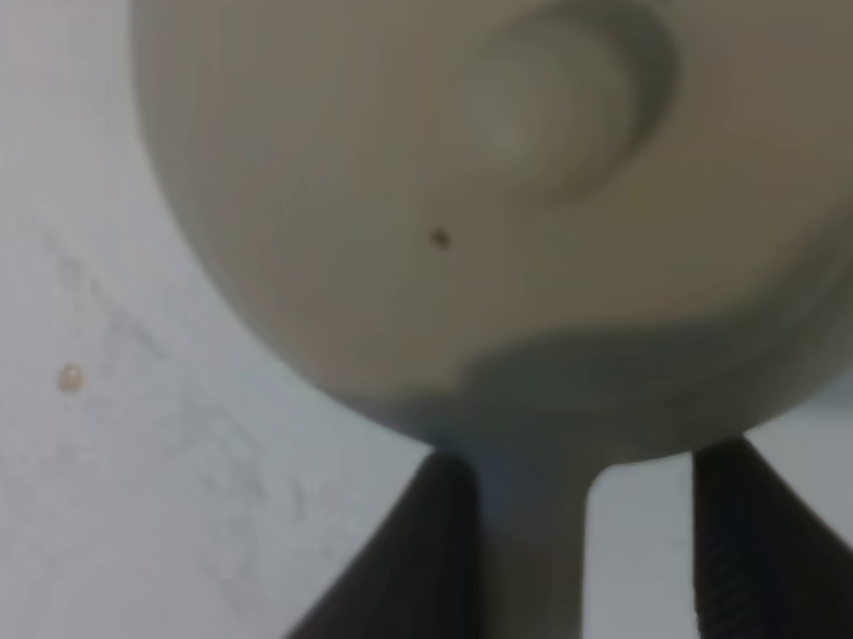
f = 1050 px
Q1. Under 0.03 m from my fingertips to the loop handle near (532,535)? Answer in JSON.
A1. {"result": true}

